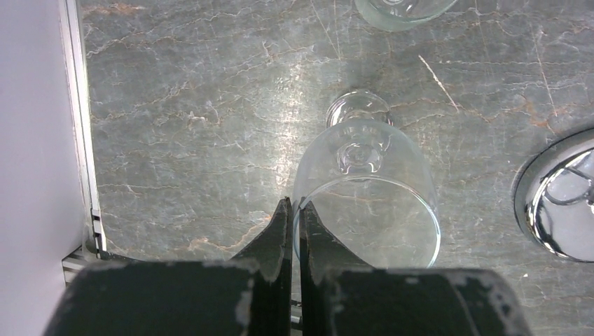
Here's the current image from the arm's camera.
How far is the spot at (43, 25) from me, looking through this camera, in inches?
about 13.6 in
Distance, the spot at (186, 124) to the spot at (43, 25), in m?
about 0.202 m
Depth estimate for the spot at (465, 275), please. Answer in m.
about 0.033 m
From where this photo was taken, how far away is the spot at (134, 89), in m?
about 0.336 m
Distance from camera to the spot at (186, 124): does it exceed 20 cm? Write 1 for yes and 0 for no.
1
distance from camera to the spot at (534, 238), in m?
about 0.324 m
